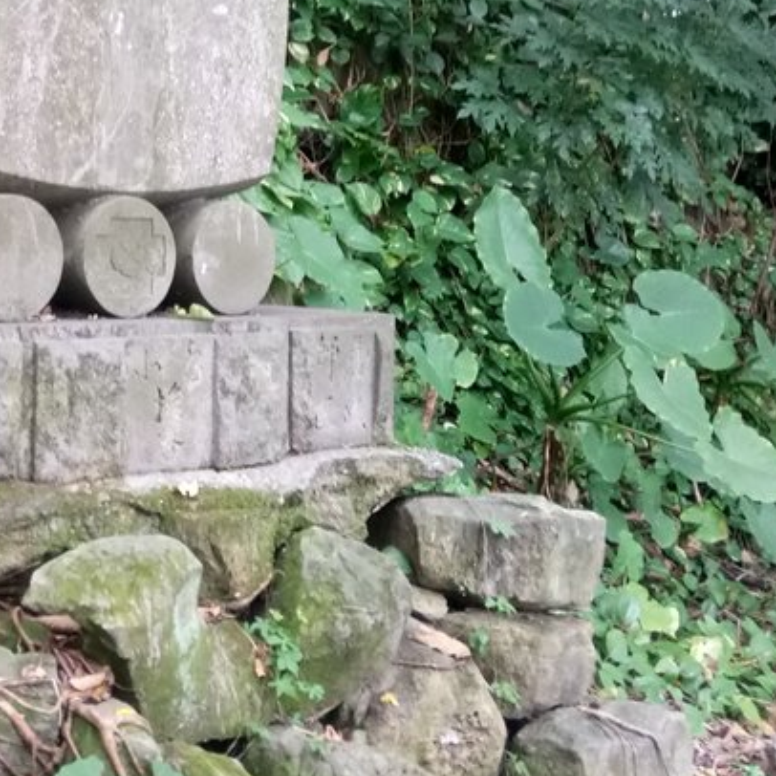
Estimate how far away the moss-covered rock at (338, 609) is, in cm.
293.6
